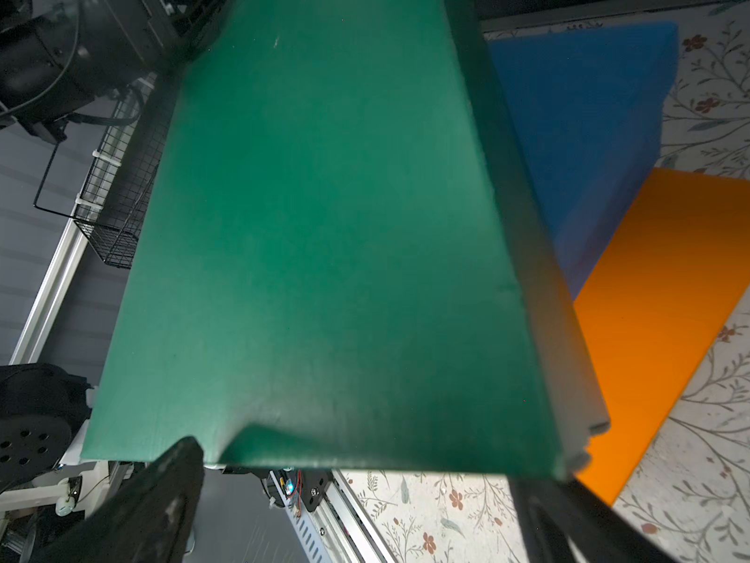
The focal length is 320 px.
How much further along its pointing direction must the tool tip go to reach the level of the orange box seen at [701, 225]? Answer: It's 5.9 in.
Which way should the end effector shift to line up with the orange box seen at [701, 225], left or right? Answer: Right for the orange box seen at [701, 225].
